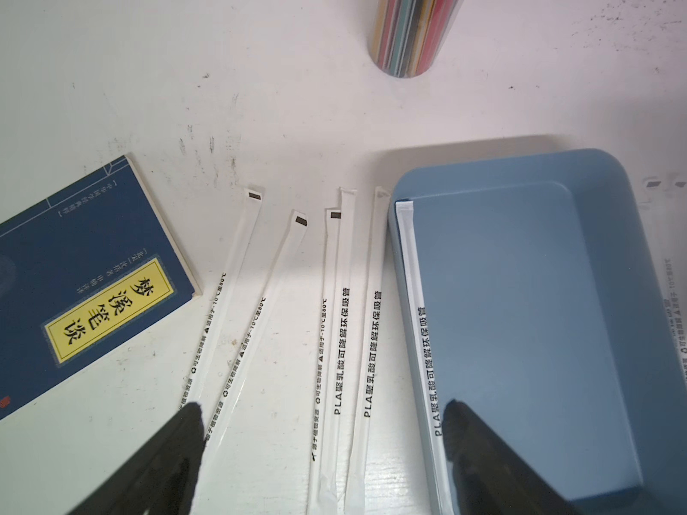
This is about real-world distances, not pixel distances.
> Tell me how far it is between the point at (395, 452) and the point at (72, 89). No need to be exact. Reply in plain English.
Approximately 40 centimetres.
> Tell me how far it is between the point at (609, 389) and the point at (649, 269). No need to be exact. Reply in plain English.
Approximately 9 centimetres.
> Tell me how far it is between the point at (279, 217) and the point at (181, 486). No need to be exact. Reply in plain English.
Approximately 19 centimetres.
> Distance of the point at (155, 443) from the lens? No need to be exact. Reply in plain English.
The depth is 7 centimetres.
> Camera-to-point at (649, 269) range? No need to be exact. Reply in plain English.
Estimated at 23 centimetres.
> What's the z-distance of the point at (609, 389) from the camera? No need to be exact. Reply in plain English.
I'd estimate 24 centimetres.
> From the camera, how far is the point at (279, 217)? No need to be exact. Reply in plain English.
That's 24 centimetres.
